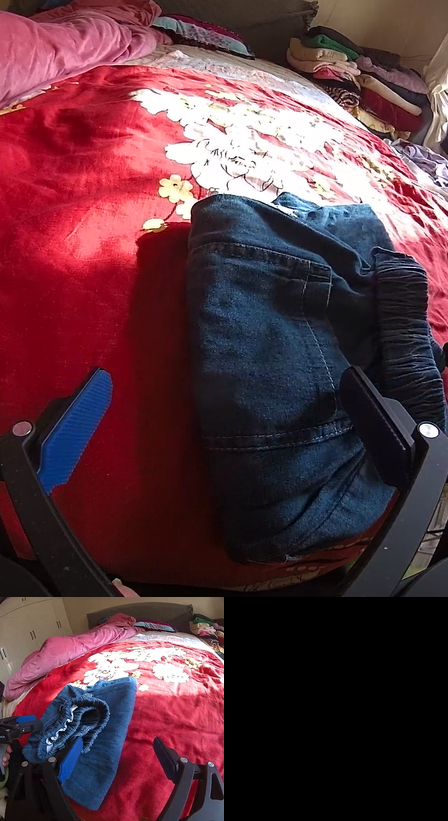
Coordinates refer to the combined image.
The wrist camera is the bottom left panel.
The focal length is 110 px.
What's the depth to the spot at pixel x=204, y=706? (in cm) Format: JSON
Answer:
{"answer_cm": 14}
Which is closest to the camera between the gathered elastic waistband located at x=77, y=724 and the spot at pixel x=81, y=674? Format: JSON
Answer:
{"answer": "gathered elastic waistband located at x=77, y=724"}
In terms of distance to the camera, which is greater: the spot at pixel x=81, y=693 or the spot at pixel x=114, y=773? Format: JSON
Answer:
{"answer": "spot at pixel x=81, y=693"}
